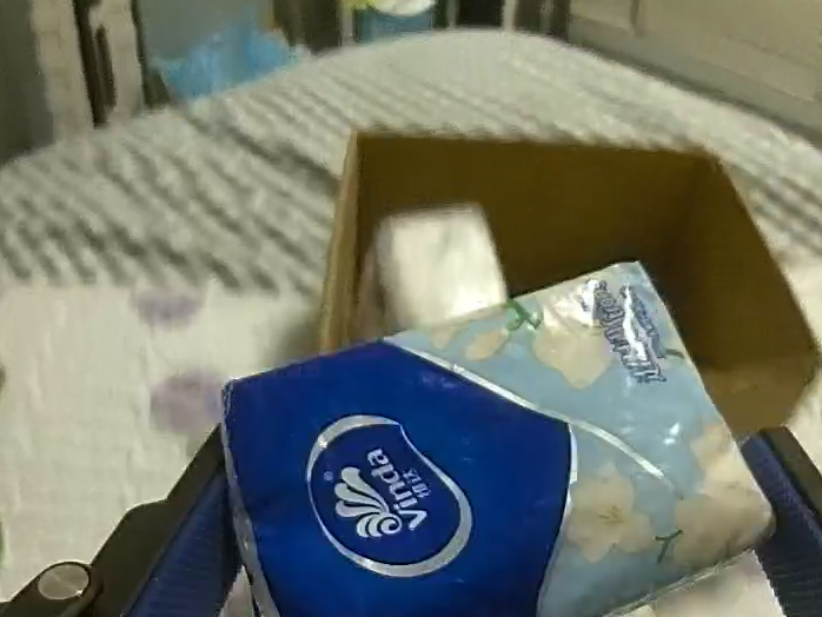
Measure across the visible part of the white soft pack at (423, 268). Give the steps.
Real size ≈ 5.8 cm
Endpoints: (364, 281), (496, 253)
Size in the image = √((496 − 364)² + (281 − 253)²) = 135 px
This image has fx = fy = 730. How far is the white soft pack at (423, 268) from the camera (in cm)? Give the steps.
Depth = focal length × real size ÷ size in the image = 730 × 5.8 ÷ 135 = 31.4 cm
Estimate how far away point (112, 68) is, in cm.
154.3
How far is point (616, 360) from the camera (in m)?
0.104
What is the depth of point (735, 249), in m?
0.396
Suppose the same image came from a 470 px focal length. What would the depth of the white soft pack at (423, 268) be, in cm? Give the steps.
Depth = focal length × real size ÷ size in the image = 470 × 5.8 ÷ 135 = 20.2 cm
